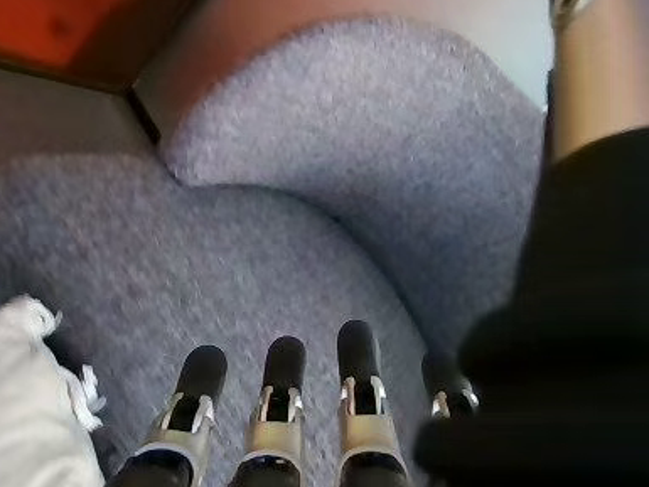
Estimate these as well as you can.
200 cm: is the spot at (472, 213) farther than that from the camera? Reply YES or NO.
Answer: NO.
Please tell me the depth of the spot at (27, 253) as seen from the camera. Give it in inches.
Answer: ~17.8 in.
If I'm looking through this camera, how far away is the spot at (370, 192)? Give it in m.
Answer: ~0.874 m.
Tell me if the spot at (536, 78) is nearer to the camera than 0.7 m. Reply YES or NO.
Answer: NO.
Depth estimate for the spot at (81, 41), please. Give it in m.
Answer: ~1.121 m.
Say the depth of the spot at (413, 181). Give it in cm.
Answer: ~87.1 cm.
